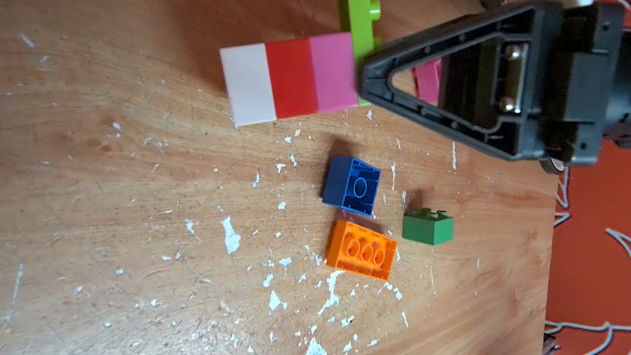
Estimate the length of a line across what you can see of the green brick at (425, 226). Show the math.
Actual size ~ 4.4 cm
Edge pixels: (402, 223), (453, 230)
Size in pixels = sqrt((453 - 402)**2 + (230 - 223)**2) = 51 px
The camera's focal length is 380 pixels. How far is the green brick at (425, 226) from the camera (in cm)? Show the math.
Distance from the camera = focal length * actual size / size in pixels = 380 * 4.4 / 51 = 32.8 cm
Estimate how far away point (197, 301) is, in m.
0.202
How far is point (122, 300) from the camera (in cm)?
17.5
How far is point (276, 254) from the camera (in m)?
0.236
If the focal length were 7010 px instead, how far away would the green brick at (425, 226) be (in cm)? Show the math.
Distance from the camera = focal length * actual size / size in pixels = 7010 * 4.4 / 51 = 604.8 cm
